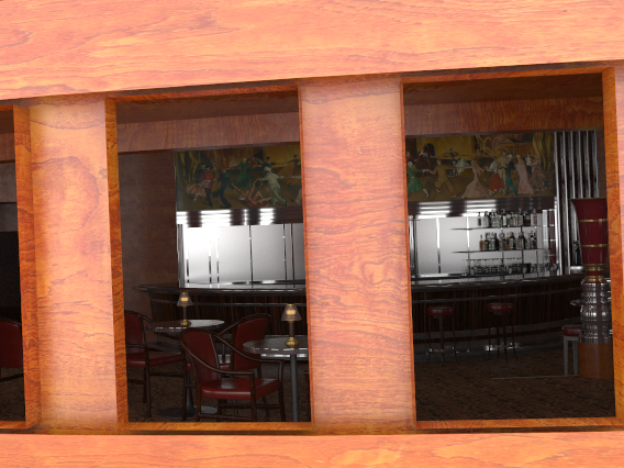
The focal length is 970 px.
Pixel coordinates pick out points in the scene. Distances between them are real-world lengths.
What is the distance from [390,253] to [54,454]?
1686 millimetres

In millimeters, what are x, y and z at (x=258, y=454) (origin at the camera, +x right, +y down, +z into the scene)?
(-221, 911, 4029)

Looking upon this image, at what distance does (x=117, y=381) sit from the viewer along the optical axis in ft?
13.7

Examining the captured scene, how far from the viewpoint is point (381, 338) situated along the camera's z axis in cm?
421

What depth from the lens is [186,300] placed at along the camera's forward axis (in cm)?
777

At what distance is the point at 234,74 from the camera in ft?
13.2

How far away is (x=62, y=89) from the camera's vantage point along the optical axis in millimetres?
4098

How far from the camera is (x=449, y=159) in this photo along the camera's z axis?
16.4m

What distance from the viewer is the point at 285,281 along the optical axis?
16.2m

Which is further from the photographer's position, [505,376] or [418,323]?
[418,323]

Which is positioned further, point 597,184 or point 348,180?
point 597,184

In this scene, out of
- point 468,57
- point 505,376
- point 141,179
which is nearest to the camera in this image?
point 468,57

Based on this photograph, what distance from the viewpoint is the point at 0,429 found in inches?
173

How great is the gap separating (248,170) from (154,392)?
7.67 m

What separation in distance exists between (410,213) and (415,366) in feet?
13.2

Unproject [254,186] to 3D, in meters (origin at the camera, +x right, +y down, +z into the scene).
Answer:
(-0.96, -0.79, 16.08)

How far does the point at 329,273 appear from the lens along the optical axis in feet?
13.9

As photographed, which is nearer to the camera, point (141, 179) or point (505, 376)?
point (505, 376)

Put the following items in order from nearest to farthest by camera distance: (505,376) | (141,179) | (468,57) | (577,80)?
(468,57)
(577,80)
(505,376)
(141,179)

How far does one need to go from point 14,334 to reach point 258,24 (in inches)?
186

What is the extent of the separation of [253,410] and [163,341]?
9.53 metres

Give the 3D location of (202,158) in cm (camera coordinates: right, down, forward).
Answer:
(-180, -124, 1599)

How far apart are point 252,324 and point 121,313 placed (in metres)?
3.14
